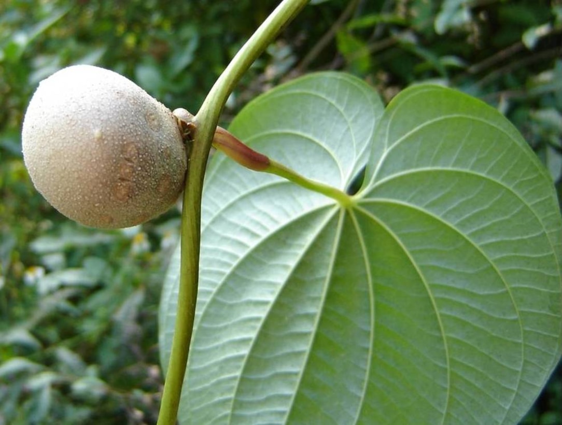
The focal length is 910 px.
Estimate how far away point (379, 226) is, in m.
0.289
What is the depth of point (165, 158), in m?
0.209
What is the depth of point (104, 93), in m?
0.206
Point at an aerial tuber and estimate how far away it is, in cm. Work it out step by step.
Position in the image: (102, 148)
Opposite edges: (37, 90), (169, 207)
Size in pixels = √((169 − 37)² + (207 − 90)²) = 176 px
True size ≈ 4.0 cm
Distance from the camera = focal length × true size ÷ size in pixels = 910 × 4.0 ÷ 176 = 20.7 cm
